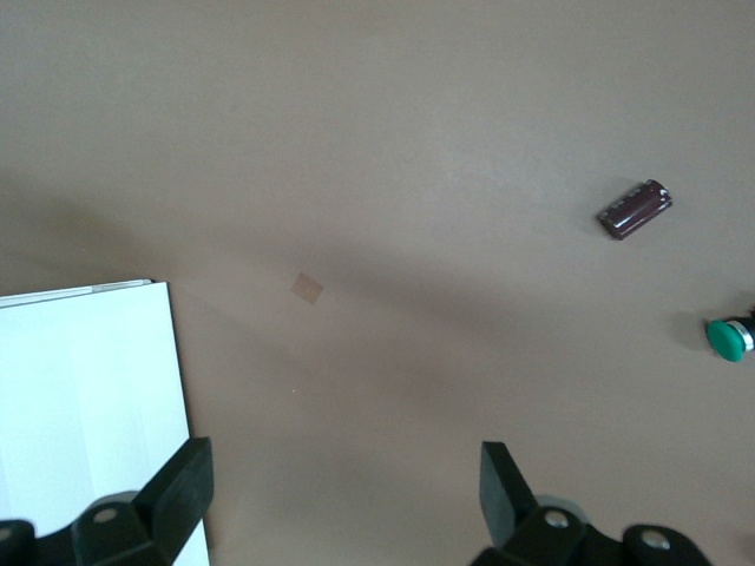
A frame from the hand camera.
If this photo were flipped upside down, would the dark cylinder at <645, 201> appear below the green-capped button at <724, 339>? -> Yes
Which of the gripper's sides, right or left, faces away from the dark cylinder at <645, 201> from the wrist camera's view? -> Left
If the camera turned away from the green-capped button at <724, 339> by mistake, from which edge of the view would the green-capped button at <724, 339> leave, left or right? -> Right
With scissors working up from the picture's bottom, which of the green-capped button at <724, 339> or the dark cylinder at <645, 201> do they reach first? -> The green-capped button
